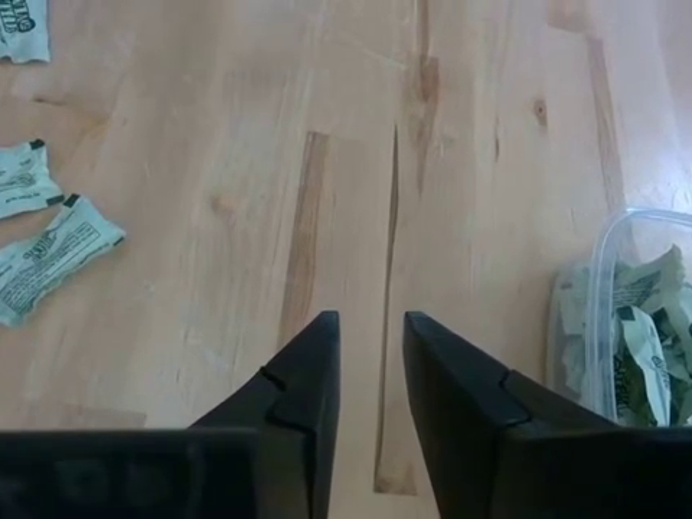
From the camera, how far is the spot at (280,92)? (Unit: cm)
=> Approximately 22.9cm.
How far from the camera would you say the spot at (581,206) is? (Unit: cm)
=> Approximately 24.6cm.
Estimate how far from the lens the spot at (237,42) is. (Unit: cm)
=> Approximately 23.4cm.
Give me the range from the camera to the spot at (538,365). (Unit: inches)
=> Approximately 8.3in.
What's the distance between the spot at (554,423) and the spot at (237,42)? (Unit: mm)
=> Approximately 231mm.
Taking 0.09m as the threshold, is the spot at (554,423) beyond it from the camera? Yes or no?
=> No.
